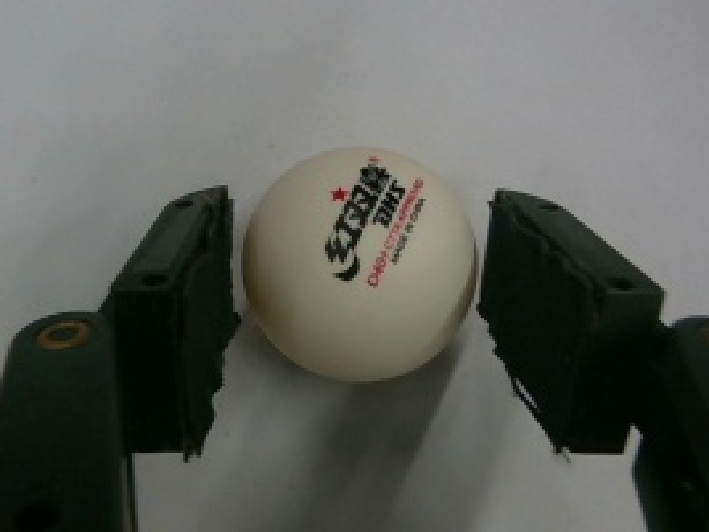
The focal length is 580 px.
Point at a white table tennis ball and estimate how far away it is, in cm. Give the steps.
Position in the image: (358, 258)
Opposite edges: (244, 264), (474, 264)
Size in pixels = 474 - 244 = 230 px
True size ≈ 3.3 cm
Distance from the camera = focal length * true size / size in pixels = 580 * 3.3 / 230 = 8.3 cm
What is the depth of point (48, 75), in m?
0.133
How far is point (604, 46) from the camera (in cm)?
14.2
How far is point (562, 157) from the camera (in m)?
0.131
